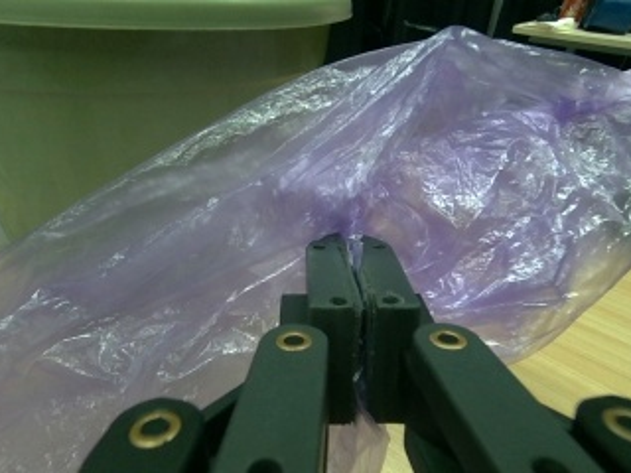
Checking: how far is the bucket near [107, 109] from my camera right now in mm? Roughly is fine. about 154 millimetres
Camera distance of the bag near [245, 241] in mm? Roughly is fine. about 138 millimetres
Let me know the depth of pixel [10, 156]. Answer in mm. Roughly is fine. about 160 millimetres
Which sits further from the lens, pixel [125, 101] or pixel [367, 265]? pixel [125, 101]
Based on this photo, what's the distance between pixel [249, 227] and the bag near [245, 241] in mm? Roughly is fine. about 5 millimetres
